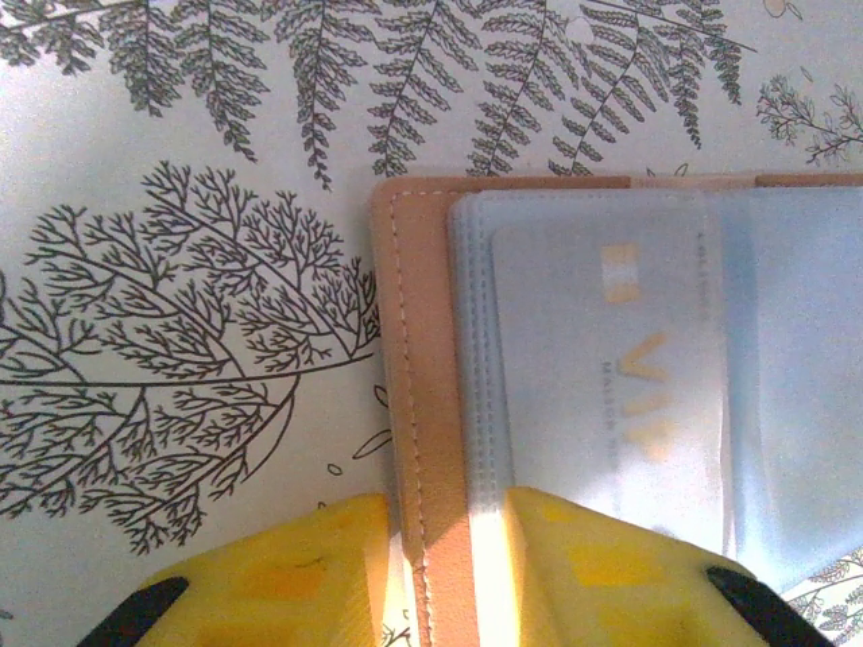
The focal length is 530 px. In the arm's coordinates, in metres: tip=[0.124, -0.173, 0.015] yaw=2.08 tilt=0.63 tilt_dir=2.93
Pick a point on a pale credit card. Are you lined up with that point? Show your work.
Pale credit card: at (607, 378)
Where the gripper would land if lowered straight down: (445, 516)
Error right in the picture: about 0.032 m
Error up in the picture: about 0.024 m
Picture right, in the arm's axes = (cos(yaw), sin(yaw)) = (cos(2.08), sin(2.08)) = (-0.487, 0.873)
Picture up, in the arm's axes = (-sin(yaw), cos(yaw)) = (-0.873, -0.487)
Move = error right * picture right + error up * picture up = 0.032 * (-0.487, 0.873) + 0.024 * (-0.873, -0.487) = (-0.037, 0.016) m
New position = tip + move = (0.124, -0.173) + (-0.037, 0.016) = (0.087, -0.157) m
Length of the move = sqrt((-0.037)^2 + 0.016^2) = 0.040 m
Lined up (within 0.02 m)? 0.040 >= 0.02, so no
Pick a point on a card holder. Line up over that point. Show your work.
Card holder: at (425, 405)
Where the gripper would land if lowered straight down: (445, 516)
Error right in the picture: about -0.004 m
Error up in the picture: about 0.019 m
Picture right, in the arm's axes = (cos(yaw), sin(yaw)) = (cos(2.08), sin(2.08)) = (-0.487, 0.873)
Picture up, in the arm's axes = (-sin(yaw), cos(yaw)) = (-0.873, -0.487)
Move = error right * picture right + error up * picture up = -0.004 * (-0.487, 0.873) + 0.019 * (-0.873, -0.487) = (-0.015, -0.013) m
New position = tip + move = (0.124, -0.173) + (-0.015, -0.013) = (0.109, -0.186) m
Length of the move = sqrt((-0.015)^2 + (-0.013)^2) = 0.01985 m
Lined up before the move (within 0.02 m)? 0.01985 < 0.02, so yes
